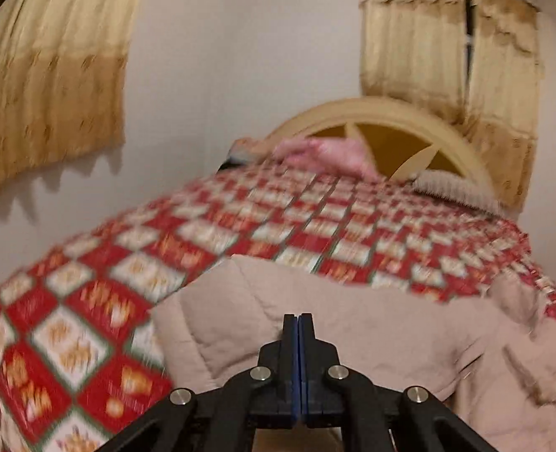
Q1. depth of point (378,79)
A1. I'd estimate 4.9 ft.

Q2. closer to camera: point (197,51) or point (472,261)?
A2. Point (472,261) is closer to the camera.

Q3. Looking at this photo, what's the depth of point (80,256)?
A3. I'd say 1.2 ft.

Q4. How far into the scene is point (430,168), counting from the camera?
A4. That's 4.9 ft.

